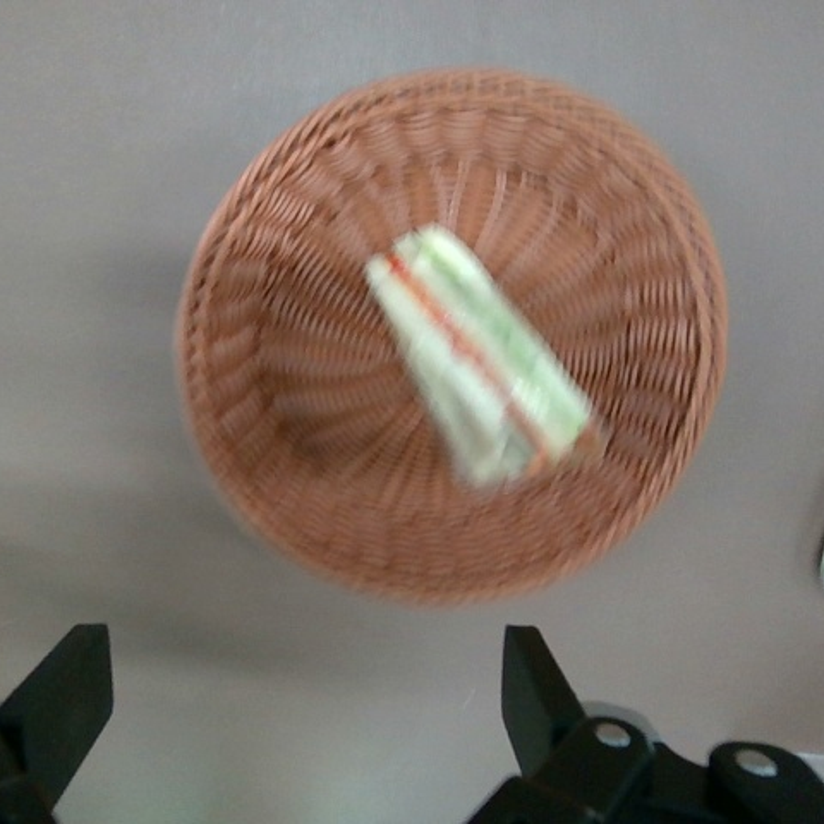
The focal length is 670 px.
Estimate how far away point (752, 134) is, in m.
0.362
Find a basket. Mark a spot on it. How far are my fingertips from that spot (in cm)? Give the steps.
Where the fingertips would meet: at (312, 634), depth ≈ 16.3 cm
Basket: at (316, 436), depth ≈ 41.9 cm
Forward = object depth - fingertip depth = 41.9 - 16.3 = 25.6 cm
Right of the fingertips ≈ -1.6 cm
Down from the fingertips ≈ -4.2 cm
Straight-line distance = sqrt(forward^2 + right^2 + down^2) = sqrt(25.6^2 + (-1.6)^2 + (-4.2)^2) = 26.0 cm
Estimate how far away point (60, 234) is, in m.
0.390
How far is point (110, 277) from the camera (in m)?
0.398
